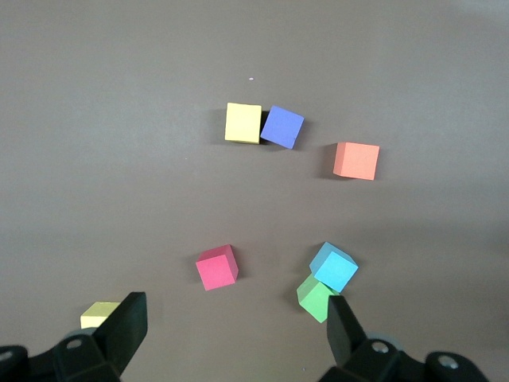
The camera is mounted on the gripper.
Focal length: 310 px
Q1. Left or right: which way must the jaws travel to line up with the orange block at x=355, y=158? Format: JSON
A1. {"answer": "right"}

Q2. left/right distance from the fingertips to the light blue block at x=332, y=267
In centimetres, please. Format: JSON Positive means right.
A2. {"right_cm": 14.9}

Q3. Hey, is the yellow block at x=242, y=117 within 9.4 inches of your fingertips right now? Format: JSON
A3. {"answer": false}

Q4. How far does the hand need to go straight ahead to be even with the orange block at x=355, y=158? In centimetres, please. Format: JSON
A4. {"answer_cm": 38.3}

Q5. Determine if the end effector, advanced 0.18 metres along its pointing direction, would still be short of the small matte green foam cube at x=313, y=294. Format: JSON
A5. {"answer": true}

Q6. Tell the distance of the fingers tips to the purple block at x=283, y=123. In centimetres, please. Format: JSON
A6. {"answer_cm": 41.7}

